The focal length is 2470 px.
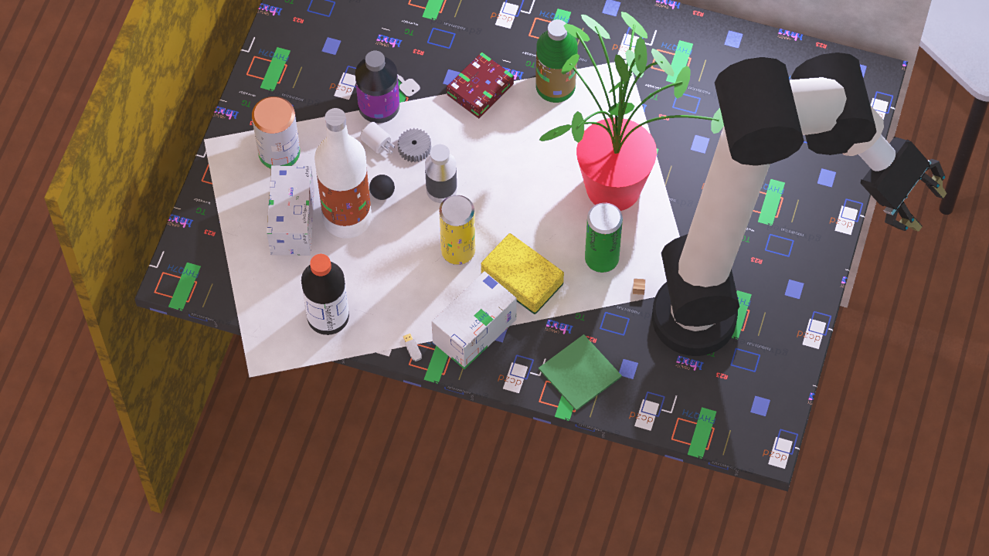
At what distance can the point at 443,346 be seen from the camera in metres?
3.714

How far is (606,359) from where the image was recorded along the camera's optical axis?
12.200ft

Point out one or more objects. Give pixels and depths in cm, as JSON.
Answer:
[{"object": "can", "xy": [603, 237], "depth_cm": 368.5}]

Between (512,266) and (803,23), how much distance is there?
26.07 inches

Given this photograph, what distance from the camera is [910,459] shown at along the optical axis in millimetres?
4640

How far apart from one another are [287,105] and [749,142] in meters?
0.890

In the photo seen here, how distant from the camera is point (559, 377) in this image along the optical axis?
3705mm

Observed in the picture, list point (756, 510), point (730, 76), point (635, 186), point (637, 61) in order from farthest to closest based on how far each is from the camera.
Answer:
point (756, 510) > point (635, 186) > point (637, 61) > point (730, 76)

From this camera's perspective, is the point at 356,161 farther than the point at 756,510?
No

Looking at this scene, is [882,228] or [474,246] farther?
[882,228]

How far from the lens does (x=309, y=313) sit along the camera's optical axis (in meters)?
3.702

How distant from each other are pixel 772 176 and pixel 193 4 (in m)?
0.955

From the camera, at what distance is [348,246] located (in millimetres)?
3814

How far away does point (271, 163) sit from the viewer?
12.649ft

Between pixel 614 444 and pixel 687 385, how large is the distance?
96.6 centimetres

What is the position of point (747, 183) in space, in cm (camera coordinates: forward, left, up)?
(331.7, -34.0, 12.7)

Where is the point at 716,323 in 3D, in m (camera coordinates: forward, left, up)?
(3.712, -0.334, -0.068)

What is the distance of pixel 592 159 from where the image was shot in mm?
3756
